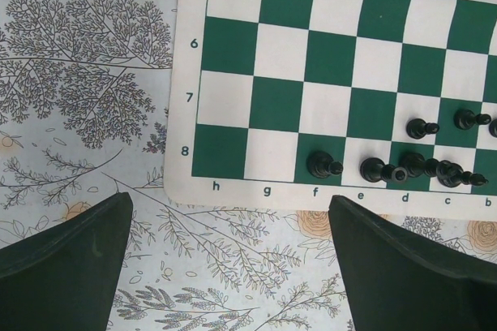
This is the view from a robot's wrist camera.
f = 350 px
Prompt: Measured only along the gripper's pointing direction, how far away from the fingertips is the cloth @ column 38, row 82? Reply in plain English.
Response: I'd say 104 millimetres.

